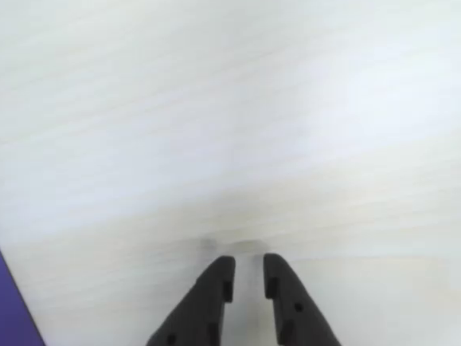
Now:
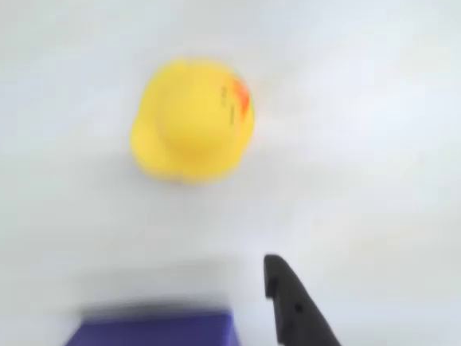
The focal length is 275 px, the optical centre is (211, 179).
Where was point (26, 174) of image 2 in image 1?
out of view
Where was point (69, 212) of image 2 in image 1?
out of view
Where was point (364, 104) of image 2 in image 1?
out of view
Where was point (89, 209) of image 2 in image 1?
out of view
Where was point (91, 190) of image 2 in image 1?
out of view
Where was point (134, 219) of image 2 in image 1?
out of view
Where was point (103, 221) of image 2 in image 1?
out of view
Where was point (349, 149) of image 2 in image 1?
out of view
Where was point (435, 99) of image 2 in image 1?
out of view
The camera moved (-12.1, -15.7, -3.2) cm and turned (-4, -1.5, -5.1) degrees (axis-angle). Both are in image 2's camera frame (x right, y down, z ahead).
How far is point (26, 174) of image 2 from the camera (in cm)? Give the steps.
Same point in image 1: out of view, so can't triangulate
Estimated depth ≈ 17.2 cm
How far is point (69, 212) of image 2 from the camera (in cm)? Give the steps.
Same point in image 1: out of view, so can't triangulate
Estimated depth ≈ 17.3 cm
